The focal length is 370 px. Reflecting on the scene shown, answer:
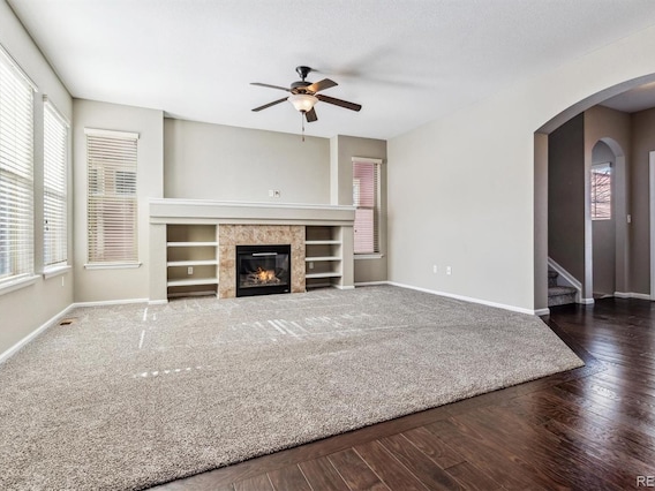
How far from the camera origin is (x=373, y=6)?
3.19 metres

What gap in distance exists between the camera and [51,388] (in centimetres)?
252

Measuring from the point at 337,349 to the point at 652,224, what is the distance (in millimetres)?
5921

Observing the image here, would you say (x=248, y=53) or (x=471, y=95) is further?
(x=471, y=95)

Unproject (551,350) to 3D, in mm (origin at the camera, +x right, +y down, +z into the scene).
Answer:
(1972, 927, 3150)

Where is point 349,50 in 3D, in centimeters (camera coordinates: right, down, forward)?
(25, -210, 395)

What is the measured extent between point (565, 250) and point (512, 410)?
15.7 ft

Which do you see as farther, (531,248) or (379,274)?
(379,274)

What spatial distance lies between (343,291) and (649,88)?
18.1 ft

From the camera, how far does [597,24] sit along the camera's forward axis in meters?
3.35

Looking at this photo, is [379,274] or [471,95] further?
[379,274]

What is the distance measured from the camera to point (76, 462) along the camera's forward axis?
65.4 inches

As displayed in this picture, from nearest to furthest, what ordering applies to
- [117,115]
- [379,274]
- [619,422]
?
[619,422]
[117,115]
[379,274]

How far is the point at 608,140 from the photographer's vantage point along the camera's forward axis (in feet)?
19.3

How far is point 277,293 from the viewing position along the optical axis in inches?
257

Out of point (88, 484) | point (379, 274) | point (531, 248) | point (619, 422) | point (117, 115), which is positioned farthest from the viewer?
point (379, 274)

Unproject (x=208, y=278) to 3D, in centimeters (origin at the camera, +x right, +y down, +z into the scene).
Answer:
(-206, 57, 648)

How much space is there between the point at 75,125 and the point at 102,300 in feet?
8.51

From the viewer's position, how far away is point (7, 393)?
246 centimetres

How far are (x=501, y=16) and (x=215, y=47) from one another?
2.86 meters

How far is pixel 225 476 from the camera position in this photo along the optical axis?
62.1 inches

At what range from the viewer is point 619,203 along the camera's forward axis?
6130mm

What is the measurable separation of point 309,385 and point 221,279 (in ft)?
13.1
